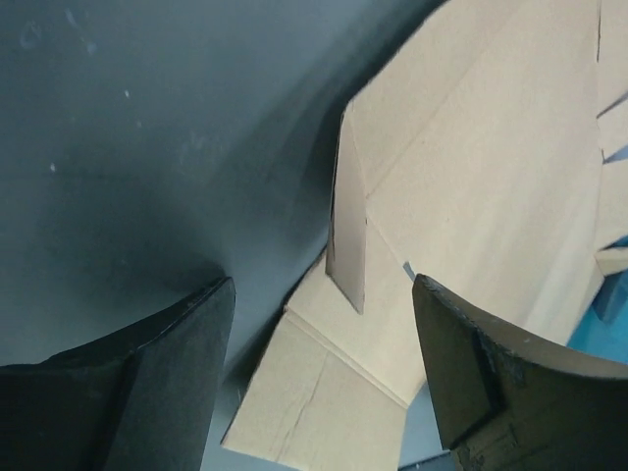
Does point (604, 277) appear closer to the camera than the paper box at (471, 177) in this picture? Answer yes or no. no
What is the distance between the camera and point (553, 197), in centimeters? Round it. 35cm
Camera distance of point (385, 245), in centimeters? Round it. 21cm
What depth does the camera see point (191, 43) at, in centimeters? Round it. 11cm
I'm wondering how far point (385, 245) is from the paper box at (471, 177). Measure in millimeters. 82mm
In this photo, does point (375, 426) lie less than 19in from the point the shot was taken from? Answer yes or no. yes
